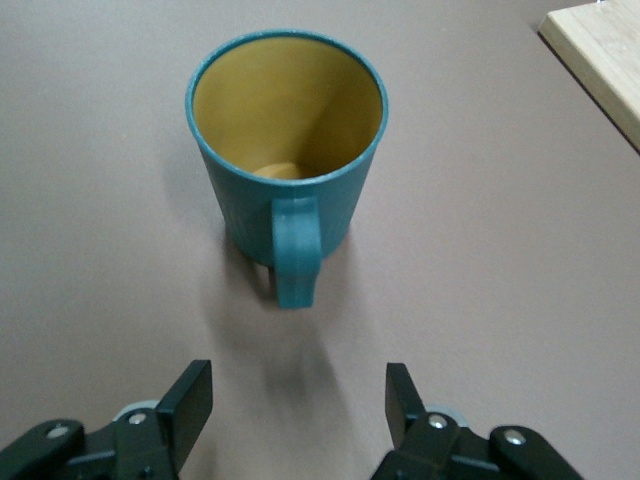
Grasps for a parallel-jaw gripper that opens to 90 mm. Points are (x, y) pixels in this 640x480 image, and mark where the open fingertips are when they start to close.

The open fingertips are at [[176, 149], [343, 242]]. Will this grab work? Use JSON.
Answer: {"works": true}

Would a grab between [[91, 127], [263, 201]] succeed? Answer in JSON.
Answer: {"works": false, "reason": "finger_hits_object"}

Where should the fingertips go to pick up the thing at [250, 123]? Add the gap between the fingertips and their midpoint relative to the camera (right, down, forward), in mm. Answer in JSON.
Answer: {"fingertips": [[180, 147], [373, 206]], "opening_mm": 90, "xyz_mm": [-21, -30, 171]}

